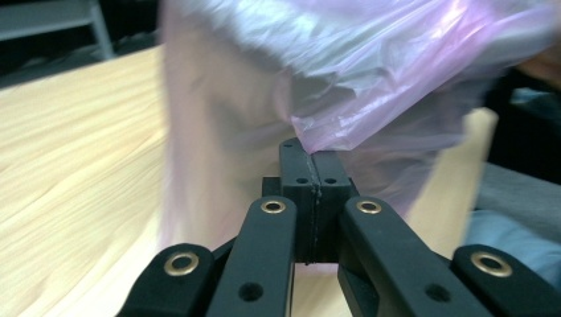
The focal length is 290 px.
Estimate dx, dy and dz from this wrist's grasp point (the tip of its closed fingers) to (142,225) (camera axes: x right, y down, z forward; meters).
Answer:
(-0.136, 0.053, 0.147)

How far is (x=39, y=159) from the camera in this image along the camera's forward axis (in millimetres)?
313

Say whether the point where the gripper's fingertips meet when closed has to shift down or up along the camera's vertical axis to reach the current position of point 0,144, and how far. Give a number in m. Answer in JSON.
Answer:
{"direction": "up", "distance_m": 0.024}

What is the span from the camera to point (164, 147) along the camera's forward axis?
0.345 meters

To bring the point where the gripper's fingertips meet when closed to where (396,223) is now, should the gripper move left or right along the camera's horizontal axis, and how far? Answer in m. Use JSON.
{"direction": "right", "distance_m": 0.018}

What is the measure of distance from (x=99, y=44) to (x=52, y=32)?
0.869 ft

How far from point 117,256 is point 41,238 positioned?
70mm

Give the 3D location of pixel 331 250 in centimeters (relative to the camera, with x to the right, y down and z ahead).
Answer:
(1.6, 2.8, 8.9)

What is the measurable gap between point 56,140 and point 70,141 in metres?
0.017

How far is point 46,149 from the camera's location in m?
0.325

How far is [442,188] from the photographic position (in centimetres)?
33.1

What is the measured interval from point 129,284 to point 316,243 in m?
0.197

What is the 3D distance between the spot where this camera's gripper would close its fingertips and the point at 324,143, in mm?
16

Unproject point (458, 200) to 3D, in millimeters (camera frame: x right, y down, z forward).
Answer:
(199, 46, 319)

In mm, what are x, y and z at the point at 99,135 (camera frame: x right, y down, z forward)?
(-223, -29, 352)

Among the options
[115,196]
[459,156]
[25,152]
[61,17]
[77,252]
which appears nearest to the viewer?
[77,252]

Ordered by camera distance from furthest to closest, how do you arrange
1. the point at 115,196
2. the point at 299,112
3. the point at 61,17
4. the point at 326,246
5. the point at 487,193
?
1. the point at 61,17
2. the point at 487,193
3. the point at 115,196
4. the point at 299,112
5. the point at 326,246

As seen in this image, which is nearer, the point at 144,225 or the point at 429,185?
the point at 144,225

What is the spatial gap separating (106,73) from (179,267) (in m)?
0.522

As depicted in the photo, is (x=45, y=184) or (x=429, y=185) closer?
(x=45, y=184)

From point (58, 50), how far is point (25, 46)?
0.547 feet

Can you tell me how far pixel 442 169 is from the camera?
0.356 m

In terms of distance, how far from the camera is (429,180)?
13.38 inches

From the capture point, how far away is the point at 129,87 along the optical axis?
0.446 m

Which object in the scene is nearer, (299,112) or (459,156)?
(299,112)

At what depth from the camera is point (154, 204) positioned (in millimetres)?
280

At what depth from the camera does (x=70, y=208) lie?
0.880 ft
